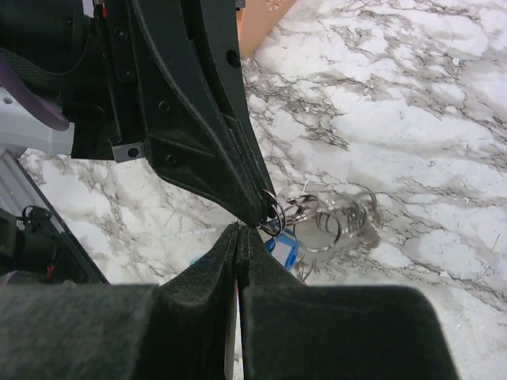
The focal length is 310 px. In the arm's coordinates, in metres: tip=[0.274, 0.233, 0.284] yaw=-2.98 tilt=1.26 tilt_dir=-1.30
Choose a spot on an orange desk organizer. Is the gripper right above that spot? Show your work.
Orange desk organizer: pixel (256, 20)
Going straight down, the gripper lands at: (316, 278)
Error right in the picture ≈ -0.055 m
Error up in the picture ≈ 0.393 m
Picture right, in the arm's axes = (cos(yaw), sin(yaw)) = (cos(-2.98), sin(-2.98)) = (-0.987, -0.161)
Picture up, in the arm's axes = (-sin(yaw), cos(yaw)) = (0.161, -0.987)
Move = error right · picture right + error up · picture up = -0.055 · (-0.987, -0.161) + 0.393 · (0.161, -0.987) = (0.118, -0.379) m
Goal = tip + move = (0.274, 0.233) + (0.118, -0.379) = (0.392, -0.146) m
Length of the move = √(0.118² + (-0.379)²) = 0.397 m
Lined up (within 0.02 m)? 0.397 ≥ 0.02, so no
